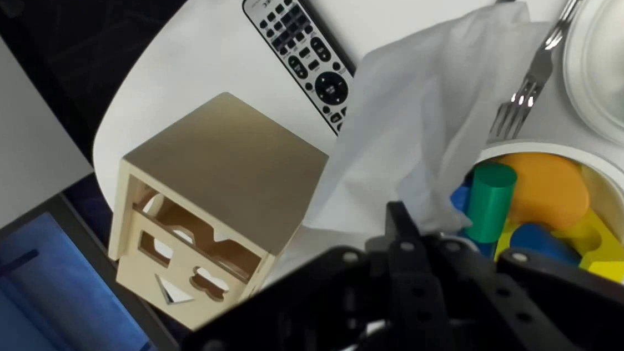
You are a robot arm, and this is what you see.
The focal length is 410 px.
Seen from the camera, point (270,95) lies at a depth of 0.40m.
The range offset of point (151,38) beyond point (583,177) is 1.16m.
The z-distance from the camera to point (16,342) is 2.24m.
